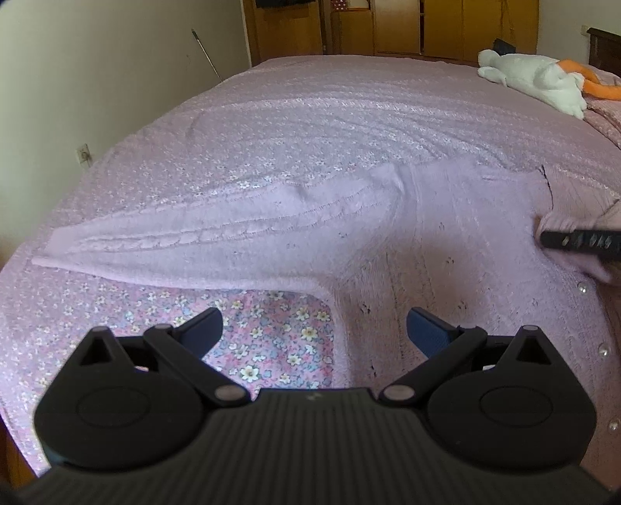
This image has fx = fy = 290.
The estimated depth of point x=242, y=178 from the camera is thirty-five centimetres.
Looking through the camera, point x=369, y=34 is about two hundred twelve centimetres away.
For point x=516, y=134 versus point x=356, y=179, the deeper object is point x=516, y=134.
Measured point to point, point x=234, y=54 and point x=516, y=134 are two hundred ninety-three centimetres apart.
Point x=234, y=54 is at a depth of two hundred forty-seven centimetres.
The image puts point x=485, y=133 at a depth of forty-four centimetres.
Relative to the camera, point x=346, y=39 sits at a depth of two hundred twenty-one centimetres.
